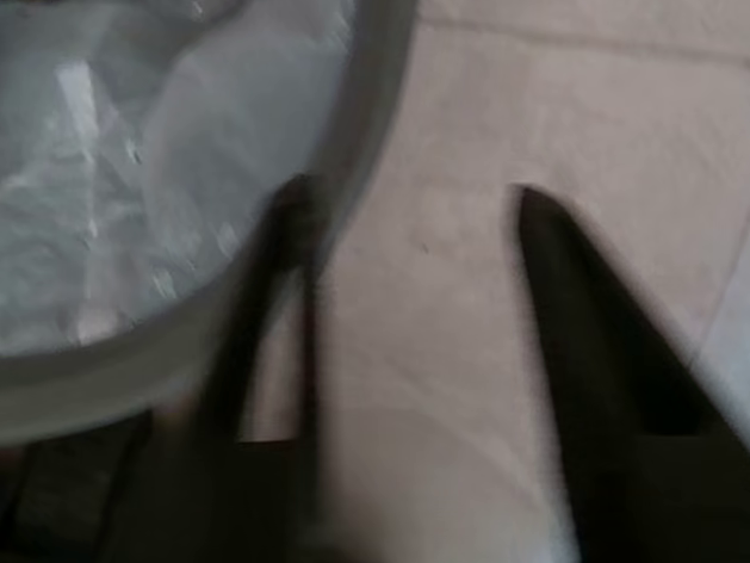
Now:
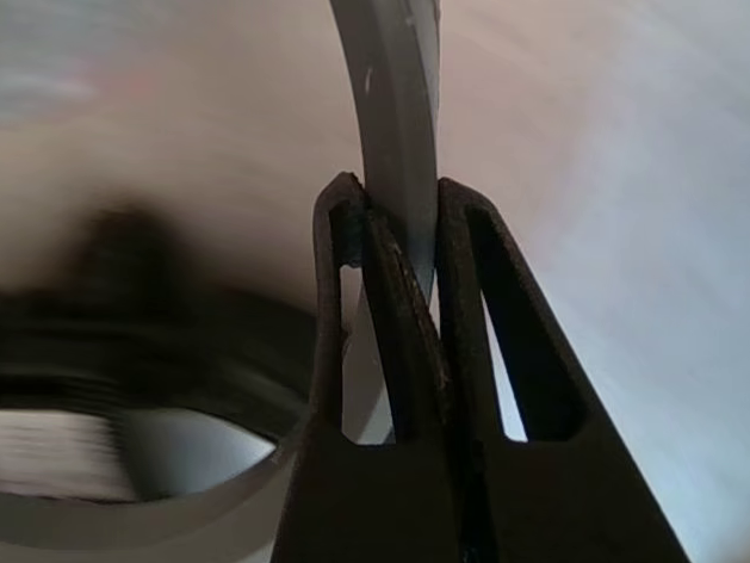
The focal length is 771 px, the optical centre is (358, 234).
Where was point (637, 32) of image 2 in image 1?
[748, 306]
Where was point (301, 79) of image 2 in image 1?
[348, 287]
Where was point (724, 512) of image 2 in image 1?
out of view
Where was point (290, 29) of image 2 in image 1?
[349, 232]
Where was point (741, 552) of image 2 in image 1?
out of view
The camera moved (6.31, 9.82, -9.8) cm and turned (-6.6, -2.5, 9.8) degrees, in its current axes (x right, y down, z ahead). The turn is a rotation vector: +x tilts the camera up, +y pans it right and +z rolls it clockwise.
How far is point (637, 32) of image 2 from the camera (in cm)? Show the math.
In image 1: (748, 306)
Lens distortion: small
With the camera's turn undone = (748, 306) rotated by (6.6, 2.5, -9.8) degrees = (791, 146)
Parallax in x = 791 − 637 = 154 px
Pixels from centre = 791 − 358 = 433 px
Depth = (focal length × move right − pixels from centre × move ahead) ÷ parallax = (771 × 6.31 − 433 × (-9.8)) ÷ 154 = (4865.01 − (-4243.4)) ÷ 154 = 9108.41 ÷ 154 = 59.1 cm
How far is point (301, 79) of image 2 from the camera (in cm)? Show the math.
In image 1: (348, 287)
Lens distortion: small
With the camera's turn undone = (348, 287) rotated by (6.6, 2.5, -9.8) degrees = (383, 197)
Parallax in y = 197 − 79 = 118 px
Pixels from centre = 197 − 234 = -37 px
Depth = (focal length × move down − pixels from centre × move ahead) ÷ parallax = (771 × 9.82 − (-37) × (-9.8)) ÷ 118 = (7571.22 − 362.6) ÷ 118 = 7208.62 ÷ 118 = 61.1 cm
